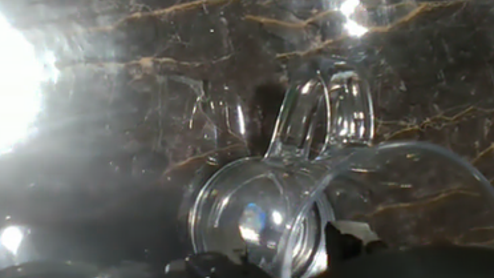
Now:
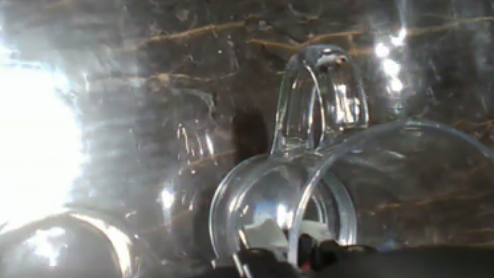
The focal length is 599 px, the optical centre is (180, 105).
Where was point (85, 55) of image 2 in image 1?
[52, 36]
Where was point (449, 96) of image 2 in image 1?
[461, 79]
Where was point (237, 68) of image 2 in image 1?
[231, 50]
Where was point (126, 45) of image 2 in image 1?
[101, 24]
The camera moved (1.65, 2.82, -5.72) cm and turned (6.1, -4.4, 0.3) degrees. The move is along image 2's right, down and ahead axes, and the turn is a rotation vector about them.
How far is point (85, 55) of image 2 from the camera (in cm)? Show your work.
Same point in image 1: (52, 36)
Lens distortion: small
With the camera's turn undone = (52, 36) rotated by (-6.1, 4.4, -0.3) degrees = (100, 101)
Disparity in y = 101 - 55 = 46 px
Pixels from centre = 101 - 105 = -4 px
Depth = (focal length × move down - pixels from centre × move ahead) / disparity = (599 × 2.82 - (-4) × (-5.72)) / 46 = (1689.18 - 22.88) / 46 = 1666.3 / 46 = 36.2 cm
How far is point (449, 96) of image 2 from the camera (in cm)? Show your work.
Same point in image 1: (461, 79)
Lens distortion: small
With the camera's turn undone = (461, 79) rotated by (-6.1, 4.4, -0.3) degrees = (520, 141)
Disparity in x = 520 - 449 = 71 px
Pixels from centre = 520 - 180 = 340 px
Depth = (focal length × move right - pixels from centre × move ahead) / disparity = (599 × 1.65 - 340 × (-5.72)) / 71 = (988.35 - (-1944.8)) / 71 = 2933.15 / 71 = 41.3 cm
